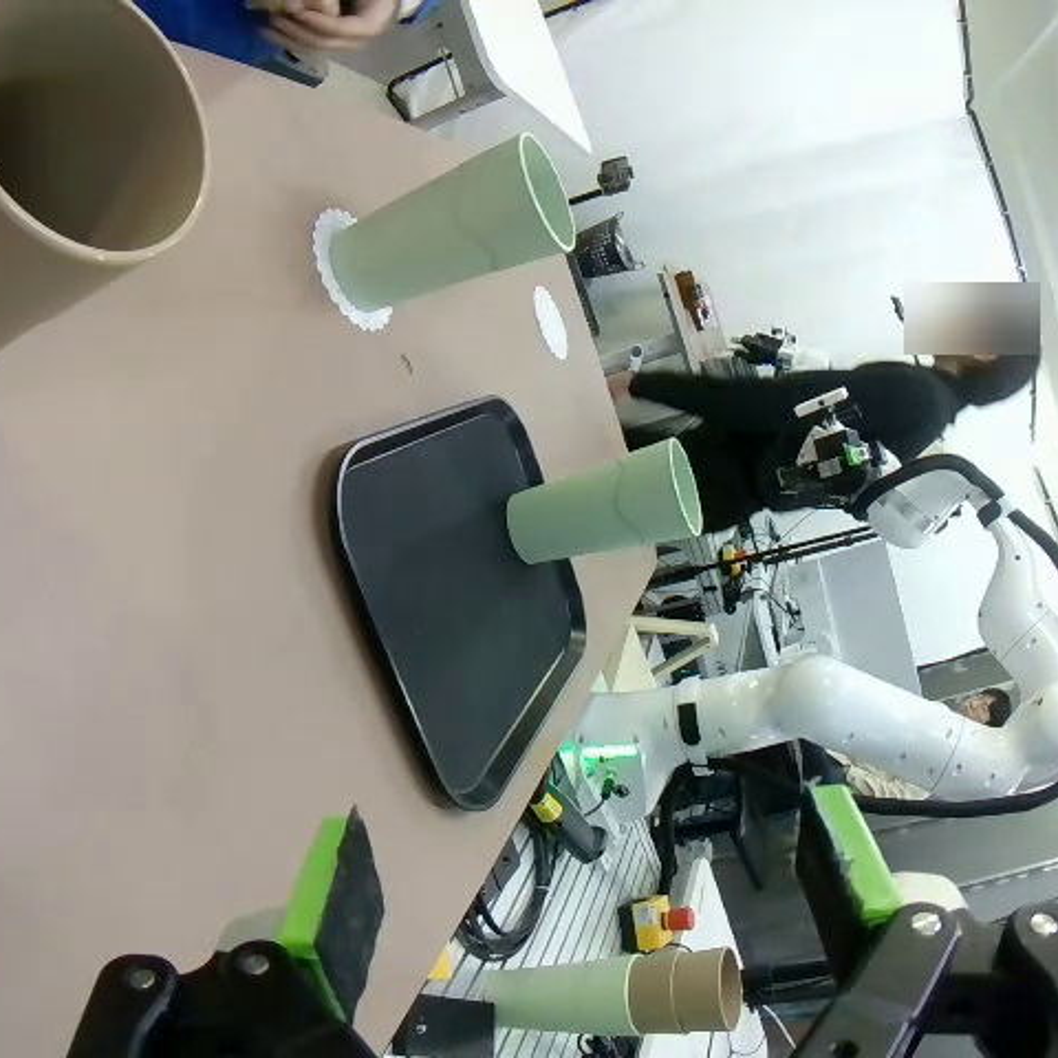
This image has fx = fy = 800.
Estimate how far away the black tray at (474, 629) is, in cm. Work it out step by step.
Actual span ≈ 26.2 cm
Edges: (410, 423), (521, 756)
Apparent span = √((521 - 410)² + (756 - 423)²) = 351 px
Distance from the camera = focal length · actual span / apparent span = 800 · 26.2 / 351 = 59.7 cm
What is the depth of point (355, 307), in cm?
53.6
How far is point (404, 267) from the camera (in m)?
0.512
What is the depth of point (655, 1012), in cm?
65.4
